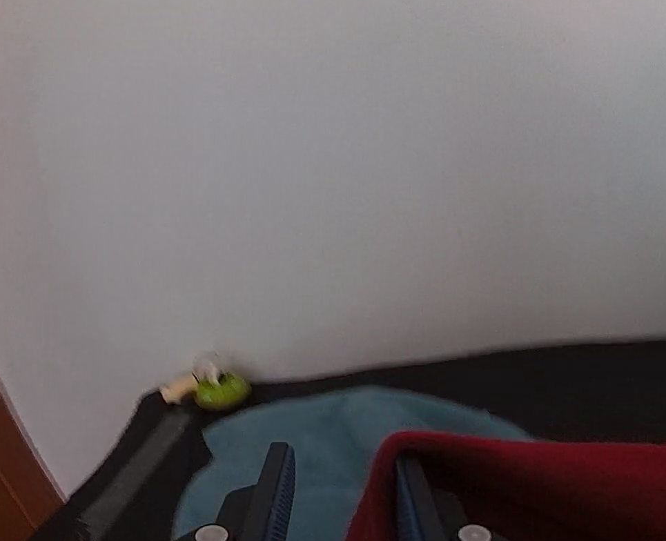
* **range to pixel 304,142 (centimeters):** 40
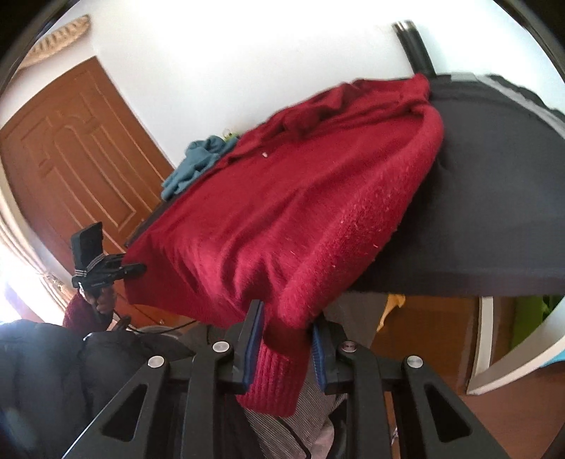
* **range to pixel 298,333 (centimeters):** 9
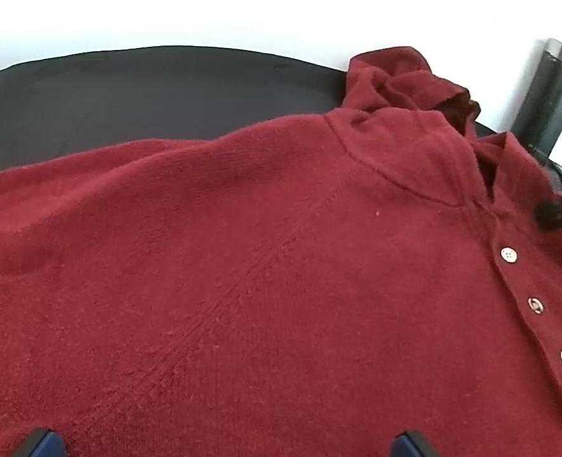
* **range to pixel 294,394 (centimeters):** 12
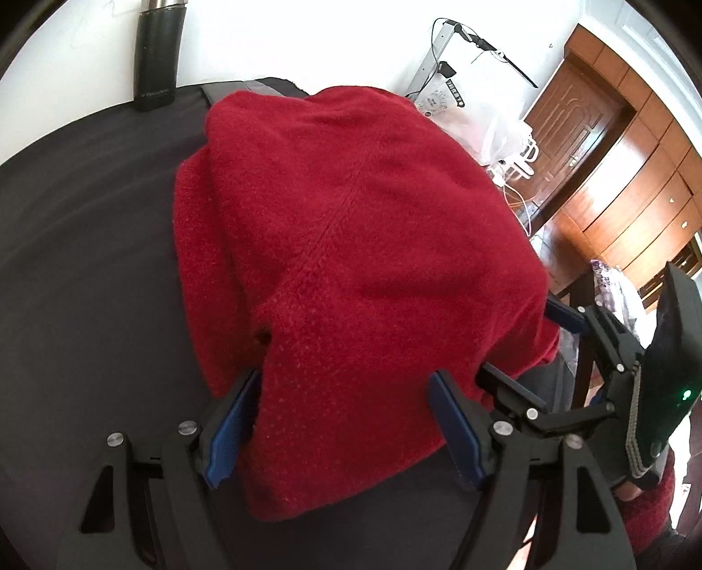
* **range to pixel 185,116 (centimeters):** 25
